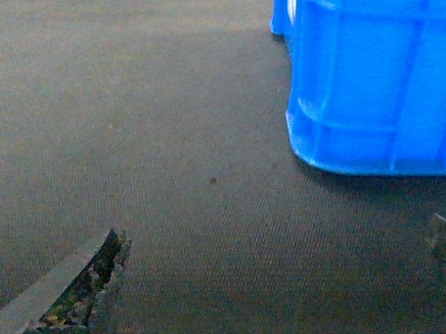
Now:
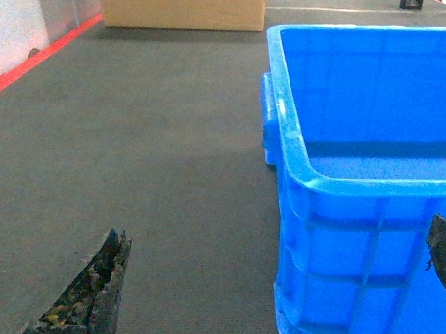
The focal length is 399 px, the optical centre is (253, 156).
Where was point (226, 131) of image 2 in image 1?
[224, 19]
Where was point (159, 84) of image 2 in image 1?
out of view
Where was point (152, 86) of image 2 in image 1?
out of view
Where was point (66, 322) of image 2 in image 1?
on the gripper
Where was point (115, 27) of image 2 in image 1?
out of view
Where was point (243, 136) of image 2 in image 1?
[242, 21]
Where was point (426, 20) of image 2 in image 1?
out of view
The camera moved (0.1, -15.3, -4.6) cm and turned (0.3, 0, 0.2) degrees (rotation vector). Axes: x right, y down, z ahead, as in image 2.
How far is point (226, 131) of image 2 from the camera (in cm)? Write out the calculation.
In image 1: (224, 19)
Lens distortion: small
Without the rotation = (224, 19) rotated by (-0.3, 0, -0.2) degrees = (224, 21)
Parallax in y = 21 − 131 = -110 px
Pixels from centre = 21 − 156 = -135 px
Depth = (focal length × move down − pixels from centre × move ahead) ÷ parallax = (399 × (-15.3) − (-135) × (-4.6)) ÷ (-110) = (-6104.7 − 621) ÷ (-110) = -6725.7 ÷ (-110) = 61.1 cm
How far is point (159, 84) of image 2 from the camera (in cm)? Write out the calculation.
In image 1: out of view, so can't triangulate
Estimated depth ≈ 77.7 cm
